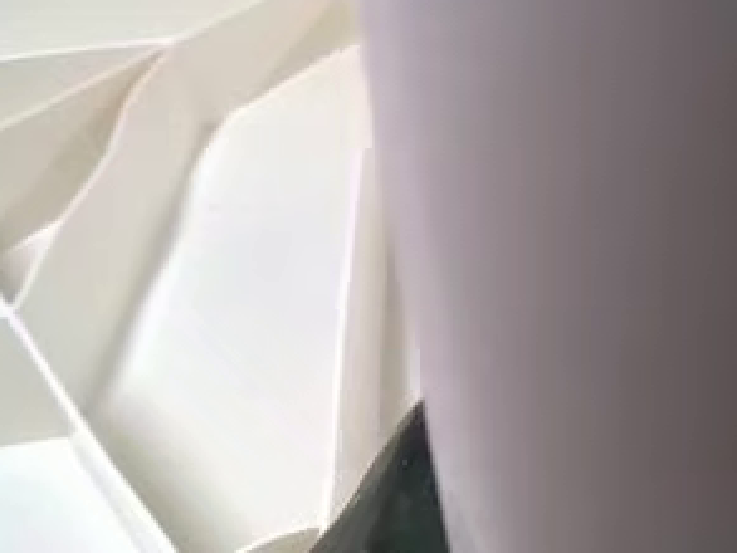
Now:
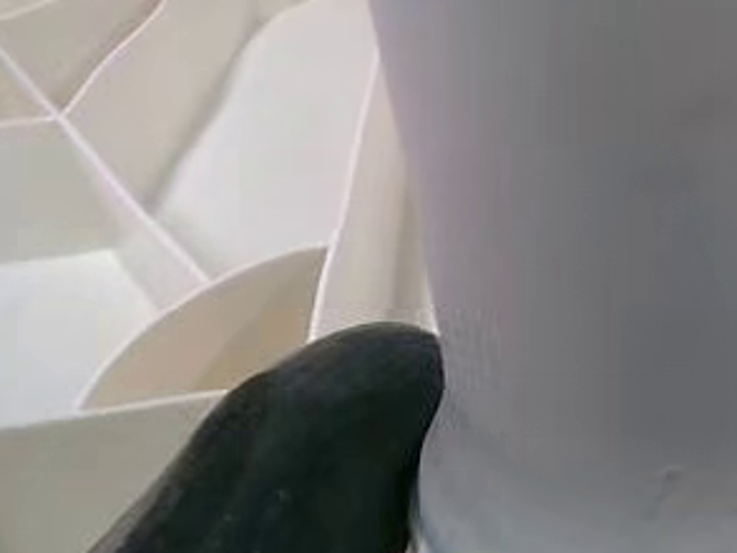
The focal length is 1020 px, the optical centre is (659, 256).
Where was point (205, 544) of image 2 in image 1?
on the gripper
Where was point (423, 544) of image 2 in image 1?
out of view
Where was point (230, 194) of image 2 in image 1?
[198, 398]
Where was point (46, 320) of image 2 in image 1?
out of view
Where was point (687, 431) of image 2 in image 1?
out of view
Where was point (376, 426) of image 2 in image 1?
on the gripper
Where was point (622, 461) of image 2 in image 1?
out of view
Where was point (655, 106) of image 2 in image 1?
out of view
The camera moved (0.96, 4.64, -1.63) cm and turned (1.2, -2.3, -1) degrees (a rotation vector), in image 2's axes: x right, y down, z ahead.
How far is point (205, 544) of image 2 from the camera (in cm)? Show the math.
Match in image 1: it moves with the camera, so can't triangulate
Estimated depth ≈ 6.0 cm
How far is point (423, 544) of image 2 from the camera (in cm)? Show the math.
Match in image 1: out of view, so can't triangulate
Estimated depth ≈ 7.6 cm
